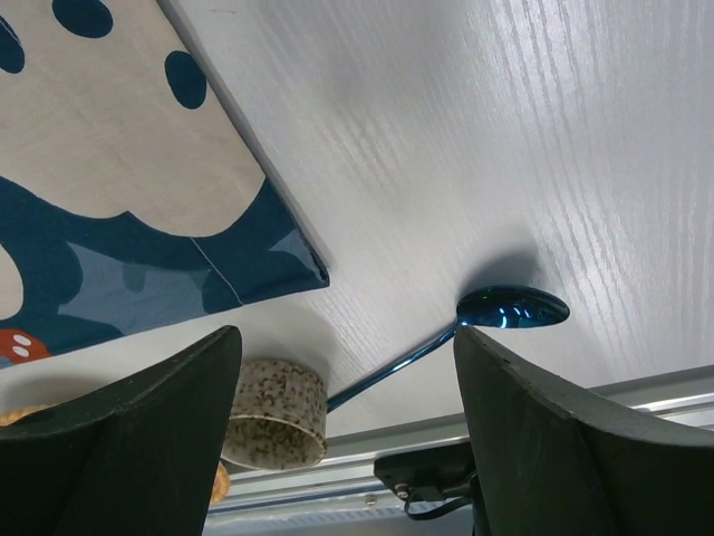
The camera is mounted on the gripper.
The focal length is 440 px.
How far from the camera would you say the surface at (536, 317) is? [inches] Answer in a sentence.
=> It's 7.5 in away.
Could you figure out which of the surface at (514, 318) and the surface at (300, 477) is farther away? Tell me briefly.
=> Farther: the surface at (300, 477)
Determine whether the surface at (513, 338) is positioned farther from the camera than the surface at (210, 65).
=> yes
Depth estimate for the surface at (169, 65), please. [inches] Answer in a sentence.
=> The depth is 5.6 in.
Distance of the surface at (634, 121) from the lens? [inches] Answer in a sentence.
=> I'd say 5.9 in.
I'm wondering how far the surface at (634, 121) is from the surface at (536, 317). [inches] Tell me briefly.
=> About 3.3 in apart.
